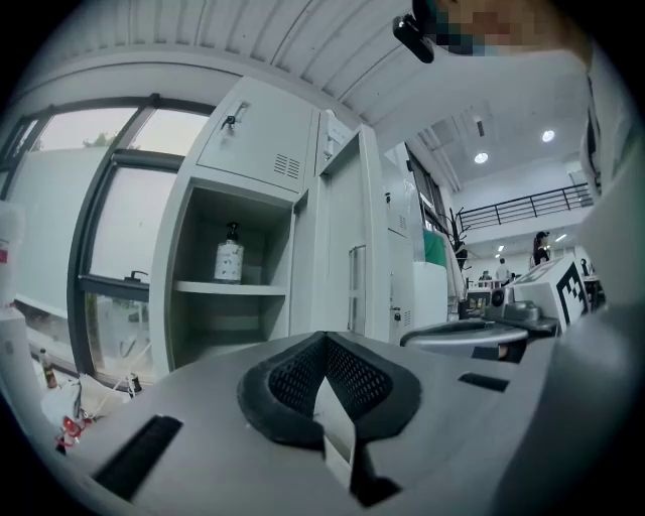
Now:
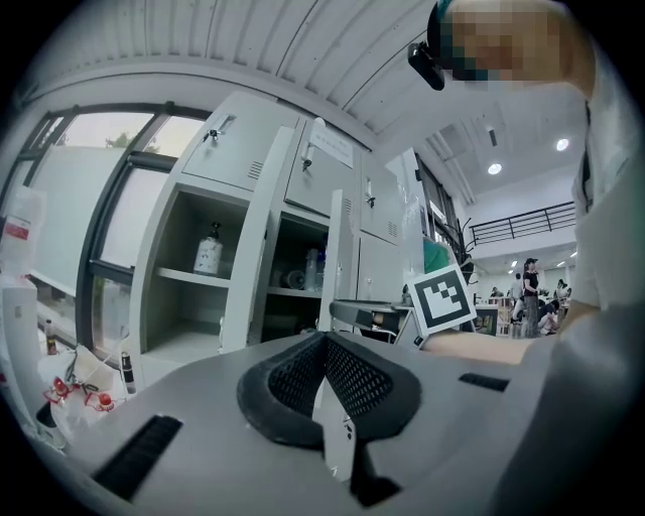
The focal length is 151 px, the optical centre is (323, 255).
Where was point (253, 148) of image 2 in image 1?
[274, 140]
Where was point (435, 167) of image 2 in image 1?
[423, 157]
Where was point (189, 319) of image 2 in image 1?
[203, 330]
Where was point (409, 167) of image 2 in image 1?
[401, 158]
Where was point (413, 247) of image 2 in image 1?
[415, 237]
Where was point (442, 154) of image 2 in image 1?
[430, 144]
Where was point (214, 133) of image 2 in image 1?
[231, 120]
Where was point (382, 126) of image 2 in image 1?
[377, 118]
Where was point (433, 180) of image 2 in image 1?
[421, 170]
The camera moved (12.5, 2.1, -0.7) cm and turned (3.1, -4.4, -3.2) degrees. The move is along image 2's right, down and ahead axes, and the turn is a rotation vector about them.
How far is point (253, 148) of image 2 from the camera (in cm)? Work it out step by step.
Same point in image 1: (274, 140)
Lens distortion: too large to triangulate
Depth ~ 38.3 cm
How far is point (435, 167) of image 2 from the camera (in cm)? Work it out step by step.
Same point in image 1: (423, 157)
Lens distortion: too large to triangulate
Depth ~ 350.7 cm
